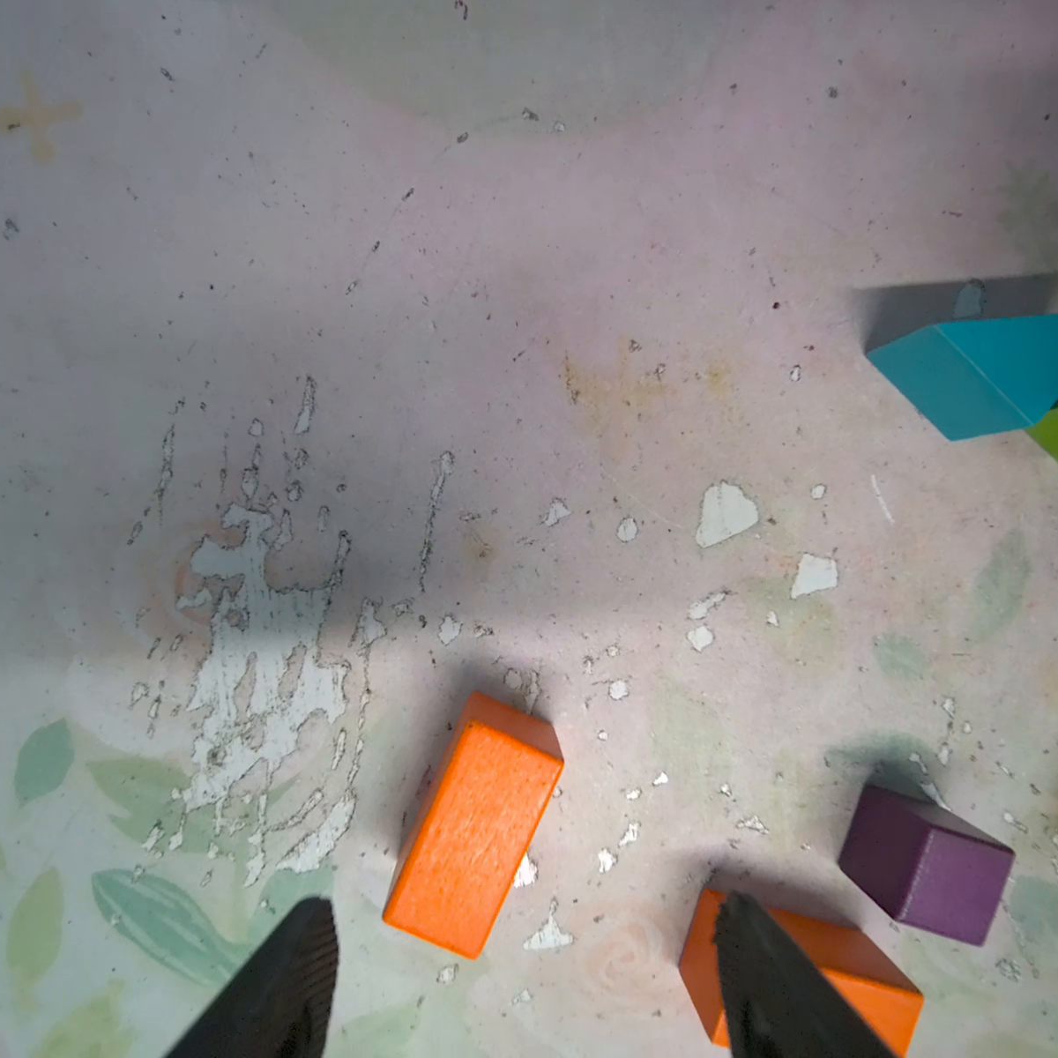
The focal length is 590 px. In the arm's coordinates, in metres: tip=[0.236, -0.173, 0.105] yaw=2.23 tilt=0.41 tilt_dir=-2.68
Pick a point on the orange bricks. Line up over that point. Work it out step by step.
Orange bricks: at (475, 825)
Spot straight below the gripper: (509, 735)
Gap right in the image ≈ -0.009 m
Gap up in the image ≈ -0.022 m
Image right, in the arm's axes = (cos(yaw), sin(yaw)) = (cos(2.23), sin(2.23)) = (-0.612, 0.790)
Image up, in the arm's axes = (-sin(yaw), cos(yaw)) = (-0.790, -0.612)
Move = gap right * image right + gap up * image up = -0.009 * (-0.612, 0.790) + (-0.022) * (-0.790, -0.612) = (0.023, 0.006) m
New position = tip + move = (0.236, -0.173) + (0.023, 0.006) = (0.259, -0.167) m
Distance to move = sqrt(0.023^2 + 0.006^2) = 0.024 m
Lined up already (within 0.02 m)? 0.024 >= 0.02, so no
